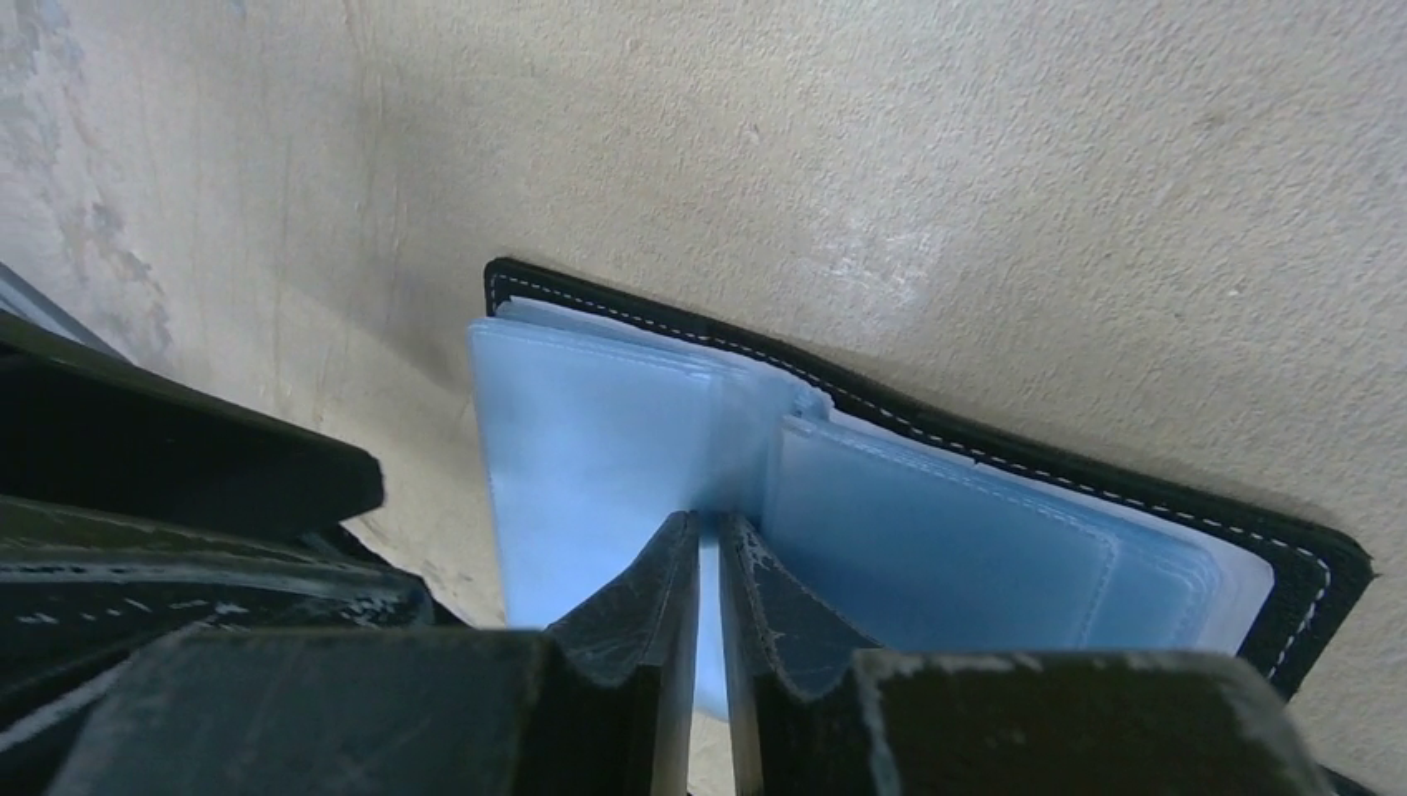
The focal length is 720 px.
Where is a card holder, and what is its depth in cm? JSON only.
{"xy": [974, 539], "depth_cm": 10.8}
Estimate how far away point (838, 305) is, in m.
0.119
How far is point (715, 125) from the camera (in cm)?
11.7
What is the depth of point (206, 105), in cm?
19.8
